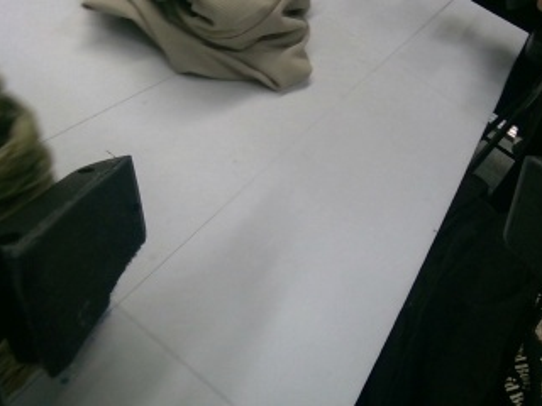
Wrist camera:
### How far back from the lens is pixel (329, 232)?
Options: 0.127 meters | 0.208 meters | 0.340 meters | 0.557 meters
0.208 meters

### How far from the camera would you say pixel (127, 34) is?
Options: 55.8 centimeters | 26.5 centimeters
26.5 centimeters

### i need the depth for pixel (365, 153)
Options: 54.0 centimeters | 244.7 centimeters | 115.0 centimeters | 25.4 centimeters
25.4 centimeters

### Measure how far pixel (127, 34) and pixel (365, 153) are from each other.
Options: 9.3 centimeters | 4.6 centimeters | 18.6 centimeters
18.6 centimeters

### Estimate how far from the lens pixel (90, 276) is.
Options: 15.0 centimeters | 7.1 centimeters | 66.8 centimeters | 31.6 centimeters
7.1 centimeters

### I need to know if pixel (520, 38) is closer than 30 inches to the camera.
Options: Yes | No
Yes

